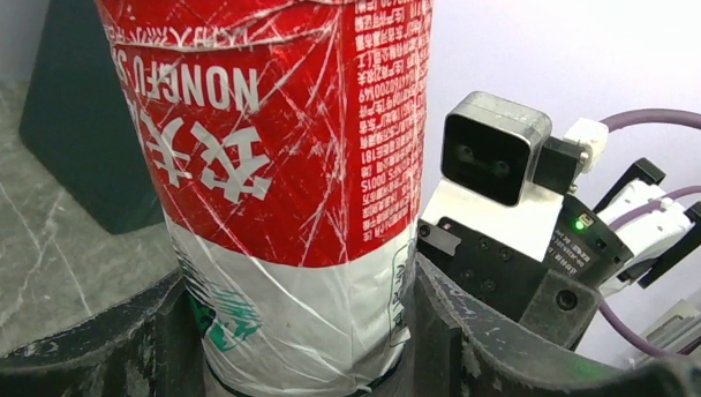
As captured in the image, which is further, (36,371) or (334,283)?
(334,283)

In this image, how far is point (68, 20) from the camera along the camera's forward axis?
543 millimetres

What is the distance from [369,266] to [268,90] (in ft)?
0.121

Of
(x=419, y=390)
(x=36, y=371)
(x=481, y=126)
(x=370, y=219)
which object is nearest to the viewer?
(x=36, y=371)

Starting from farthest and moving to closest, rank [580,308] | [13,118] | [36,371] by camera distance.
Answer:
[13,118]
[580,308]
[36,371]

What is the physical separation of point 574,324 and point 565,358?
0.453 feet

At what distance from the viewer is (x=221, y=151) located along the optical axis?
7.4 centimetres

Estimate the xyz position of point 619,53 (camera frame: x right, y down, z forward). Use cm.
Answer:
(36.6, -19.7, 68.3)

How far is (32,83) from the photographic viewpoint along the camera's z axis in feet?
1.961

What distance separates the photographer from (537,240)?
0.716 feet

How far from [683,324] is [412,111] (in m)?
0.857

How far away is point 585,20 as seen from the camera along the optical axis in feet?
2.260

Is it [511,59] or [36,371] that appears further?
[511,59]

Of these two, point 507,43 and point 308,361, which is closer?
point 308,361

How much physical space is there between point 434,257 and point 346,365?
0.141 m

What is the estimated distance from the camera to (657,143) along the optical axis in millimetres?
694

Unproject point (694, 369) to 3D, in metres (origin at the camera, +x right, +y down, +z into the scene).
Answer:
(0.023, 0.012, 0.034)

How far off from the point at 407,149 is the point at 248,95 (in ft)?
0.097

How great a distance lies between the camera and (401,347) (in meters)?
0.109

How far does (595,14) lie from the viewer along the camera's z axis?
2.239ft

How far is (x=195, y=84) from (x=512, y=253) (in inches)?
6.96

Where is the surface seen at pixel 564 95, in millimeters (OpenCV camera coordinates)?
(306, -148, 720)

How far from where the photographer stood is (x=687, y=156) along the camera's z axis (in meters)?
0.689
